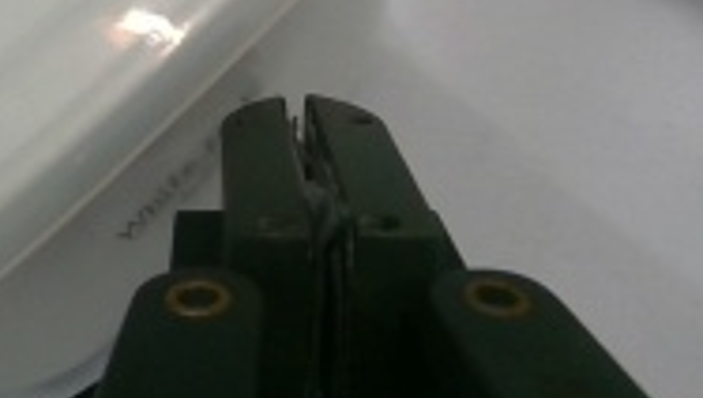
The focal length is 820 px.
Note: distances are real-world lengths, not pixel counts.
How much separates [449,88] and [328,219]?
0.238 feet

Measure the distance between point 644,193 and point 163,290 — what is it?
9.7 cm

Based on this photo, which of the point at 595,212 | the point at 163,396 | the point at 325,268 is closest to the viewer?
the point at 163,396

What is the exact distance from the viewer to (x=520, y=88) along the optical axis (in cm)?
15.1

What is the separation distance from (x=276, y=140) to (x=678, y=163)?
7.9 centimetres

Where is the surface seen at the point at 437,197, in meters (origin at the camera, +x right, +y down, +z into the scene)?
(0.014, -0.001, 0.144)

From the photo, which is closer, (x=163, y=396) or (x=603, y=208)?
(x=163, y=396)

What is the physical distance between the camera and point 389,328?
80 mm

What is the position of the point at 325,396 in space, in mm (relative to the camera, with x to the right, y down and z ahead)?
(-3, 19, 83)

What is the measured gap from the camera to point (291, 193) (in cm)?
8.7

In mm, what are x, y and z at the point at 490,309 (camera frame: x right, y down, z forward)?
(11, 9, 72)

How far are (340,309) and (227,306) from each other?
13 mm

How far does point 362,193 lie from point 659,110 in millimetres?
83

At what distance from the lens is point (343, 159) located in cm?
9.2

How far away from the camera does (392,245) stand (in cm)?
7.8

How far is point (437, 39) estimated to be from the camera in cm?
15.4

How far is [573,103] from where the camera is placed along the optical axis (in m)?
0.150

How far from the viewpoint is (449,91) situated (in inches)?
5.92

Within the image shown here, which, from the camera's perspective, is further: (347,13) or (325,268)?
(347,13)

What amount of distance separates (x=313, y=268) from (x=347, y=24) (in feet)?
0.278

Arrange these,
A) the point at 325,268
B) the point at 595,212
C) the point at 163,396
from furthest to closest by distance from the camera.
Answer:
the point at 595,212 > the point at 325,268 > the point at 163,396

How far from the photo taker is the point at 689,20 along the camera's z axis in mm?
155
